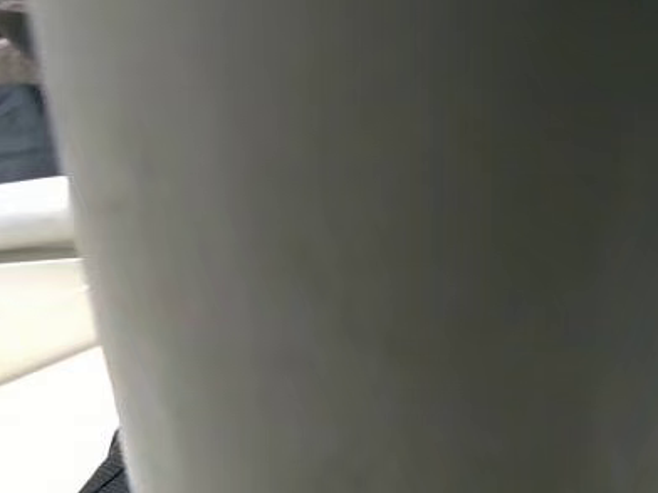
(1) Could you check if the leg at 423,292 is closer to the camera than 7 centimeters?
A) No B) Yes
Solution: B
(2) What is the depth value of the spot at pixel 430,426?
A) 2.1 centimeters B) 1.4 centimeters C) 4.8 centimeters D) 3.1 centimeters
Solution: C
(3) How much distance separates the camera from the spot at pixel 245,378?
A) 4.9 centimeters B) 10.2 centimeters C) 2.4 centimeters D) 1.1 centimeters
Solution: A
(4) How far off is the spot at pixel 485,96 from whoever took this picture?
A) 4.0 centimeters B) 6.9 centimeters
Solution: A
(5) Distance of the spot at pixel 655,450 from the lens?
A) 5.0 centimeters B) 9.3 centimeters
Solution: A
